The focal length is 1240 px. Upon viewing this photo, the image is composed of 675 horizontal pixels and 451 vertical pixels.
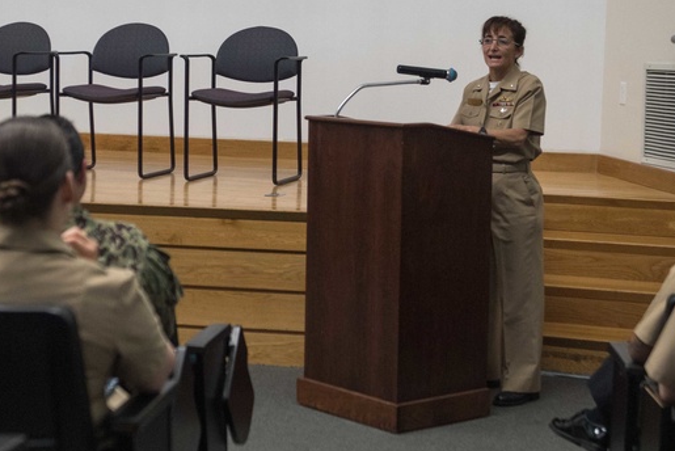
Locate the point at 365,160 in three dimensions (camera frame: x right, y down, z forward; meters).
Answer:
(0.09, -0.22, 4.21)

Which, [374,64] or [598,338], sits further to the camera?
[374,64]

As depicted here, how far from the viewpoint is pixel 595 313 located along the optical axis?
5.25 metres

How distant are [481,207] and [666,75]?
2504 mm

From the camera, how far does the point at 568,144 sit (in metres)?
7.29

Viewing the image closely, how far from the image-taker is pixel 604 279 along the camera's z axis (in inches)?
214

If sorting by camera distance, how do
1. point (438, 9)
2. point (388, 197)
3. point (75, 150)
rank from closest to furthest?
point (75, 150) < point (388, 197) < point (438, 9)

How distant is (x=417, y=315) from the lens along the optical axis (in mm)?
4215

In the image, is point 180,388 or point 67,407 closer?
point 67,407

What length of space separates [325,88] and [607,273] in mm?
2661

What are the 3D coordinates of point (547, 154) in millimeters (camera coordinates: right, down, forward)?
(1191, -410, 7202)

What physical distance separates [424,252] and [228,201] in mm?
1512

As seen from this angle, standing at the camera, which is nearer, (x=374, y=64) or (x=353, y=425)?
(x=353, y=425)

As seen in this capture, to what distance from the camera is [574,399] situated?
476cm

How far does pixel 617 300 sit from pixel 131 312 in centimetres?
338

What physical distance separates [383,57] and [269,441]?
12.7 ft

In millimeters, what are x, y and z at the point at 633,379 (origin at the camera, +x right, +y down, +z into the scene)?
(691, 360, 2999)

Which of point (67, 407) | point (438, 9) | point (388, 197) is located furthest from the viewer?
point (438, 9)

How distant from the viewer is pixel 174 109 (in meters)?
7.86

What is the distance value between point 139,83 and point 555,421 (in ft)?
9.99

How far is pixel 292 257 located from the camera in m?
5.14

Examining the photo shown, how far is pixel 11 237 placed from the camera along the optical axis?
2.19m

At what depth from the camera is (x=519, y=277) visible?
4.75 meters
